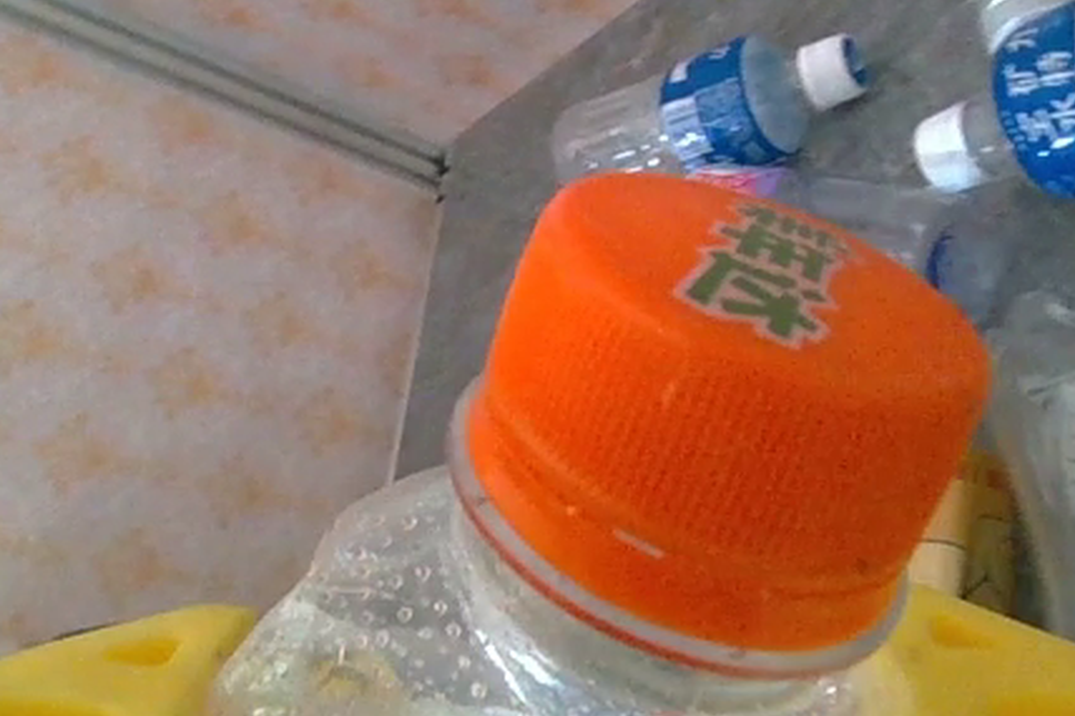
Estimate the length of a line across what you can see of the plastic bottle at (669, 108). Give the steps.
Actual span: about 16.1 cm
Opposite edges: (558, 118), (863, 91)
Span in the image = sqrt((863 - 558)^2 + (118 - 91)^2) = 306 px
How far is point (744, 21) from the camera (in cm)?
56.0
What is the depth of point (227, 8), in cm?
77.8
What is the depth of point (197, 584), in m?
0.75
